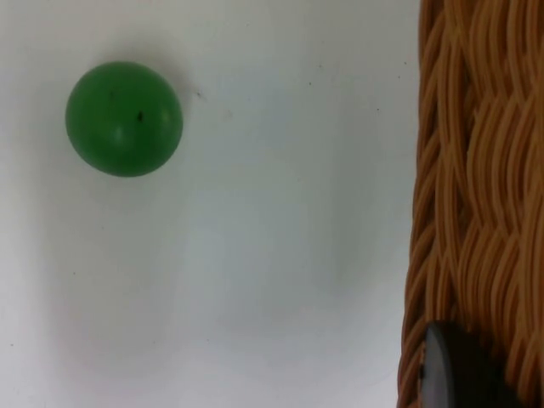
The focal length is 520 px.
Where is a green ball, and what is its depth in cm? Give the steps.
Position in the image: (124, 119)
Edges: (99, 169), (149, 69)
Size in the image = √((149 - 99)² + (169 - 69)²) = 112 px
Physical size ≈ 4.3 cm
Depth = focal length · physical size / size in the image = 520 · 4.3 / 112 = 20.0 cm
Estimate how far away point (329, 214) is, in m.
0.29
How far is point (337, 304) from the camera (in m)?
0.30
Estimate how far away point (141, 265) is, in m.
0.24
